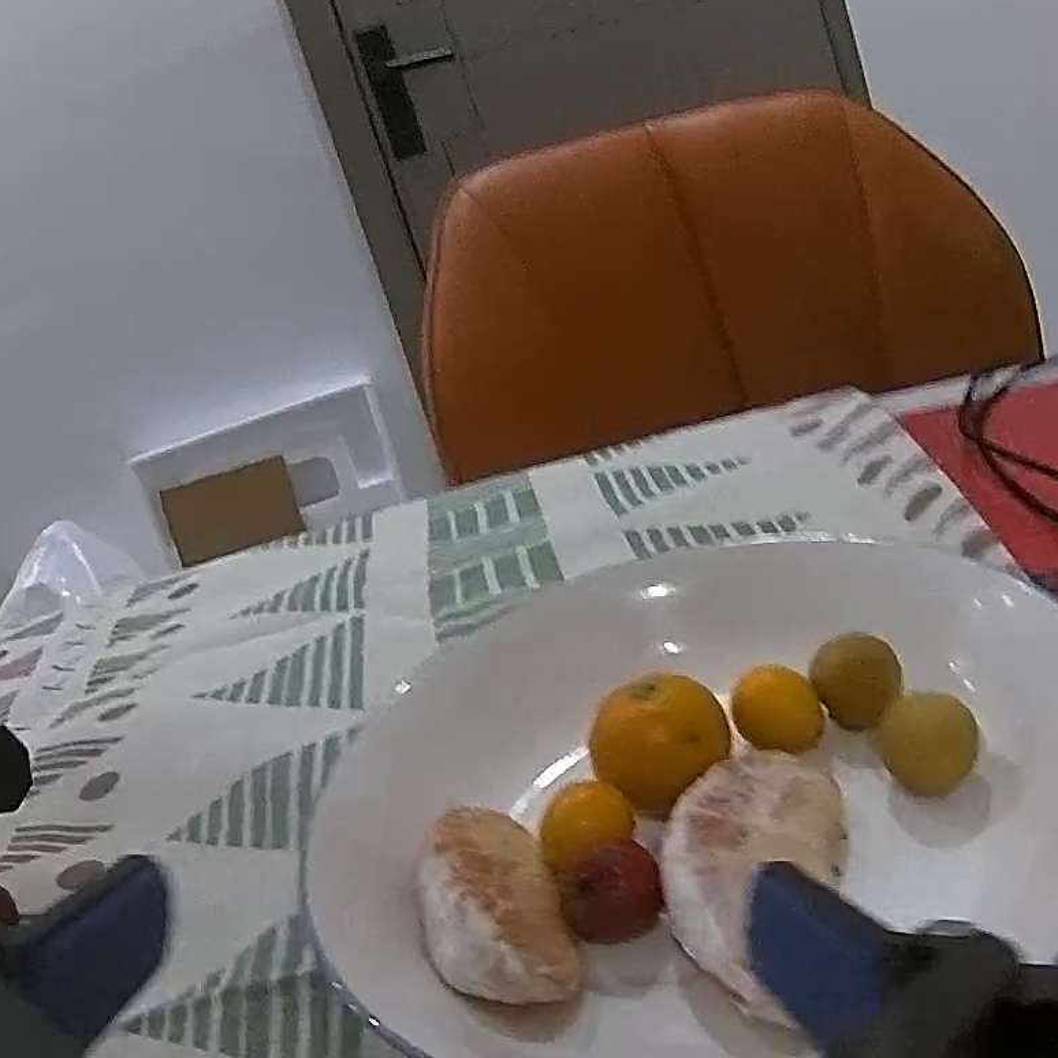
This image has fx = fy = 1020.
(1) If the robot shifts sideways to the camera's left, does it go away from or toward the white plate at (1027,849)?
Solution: away from
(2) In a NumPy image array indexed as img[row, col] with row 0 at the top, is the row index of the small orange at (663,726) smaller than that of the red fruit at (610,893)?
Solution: yes
